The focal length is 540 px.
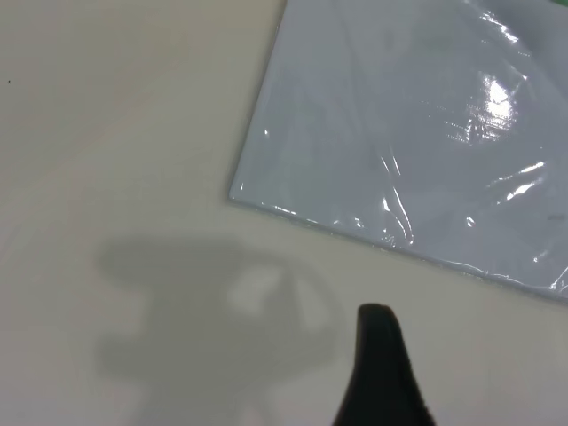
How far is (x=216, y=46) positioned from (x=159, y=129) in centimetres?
7.5

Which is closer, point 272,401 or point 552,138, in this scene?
point 272,401

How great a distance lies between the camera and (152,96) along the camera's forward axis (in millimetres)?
389

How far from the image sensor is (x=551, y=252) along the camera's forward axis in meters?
0.423

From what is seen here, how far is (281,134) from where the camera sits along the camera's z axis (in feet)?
1.312

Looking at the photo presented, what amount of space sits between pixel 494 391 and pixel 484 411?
0.016 m

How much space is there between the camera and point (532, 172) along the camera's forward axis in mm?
430

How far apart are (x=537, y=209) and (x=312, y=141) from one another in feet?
0.604

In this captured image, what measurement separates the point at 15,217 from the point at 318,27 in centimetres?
25.5

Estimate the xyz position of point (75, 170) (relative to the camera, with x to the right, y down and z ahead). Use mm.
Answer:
(-147, -33, 375)

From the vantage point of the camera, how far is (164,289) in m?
0.376

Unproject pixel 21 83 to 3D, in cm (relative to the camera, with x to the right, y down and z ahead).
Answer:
(-18.4, -9.3, 37.6)

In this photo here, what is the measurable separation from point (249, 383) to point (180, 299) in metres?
0.076

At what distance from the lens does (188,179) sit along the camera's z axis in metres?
0.387

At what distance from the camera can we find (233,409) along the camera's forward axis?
37.5 centimetres

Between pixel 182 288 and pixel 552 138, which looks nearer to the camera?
pixel 182 288

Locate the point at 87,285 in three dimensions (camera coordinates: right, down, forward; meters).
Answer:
(-0.136, 0.044, 0.369)

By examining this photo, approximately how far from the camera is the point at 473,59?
1.430ft

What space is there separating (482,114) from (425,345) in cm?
18.5

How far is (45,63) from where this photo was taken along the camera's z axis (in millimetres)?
380
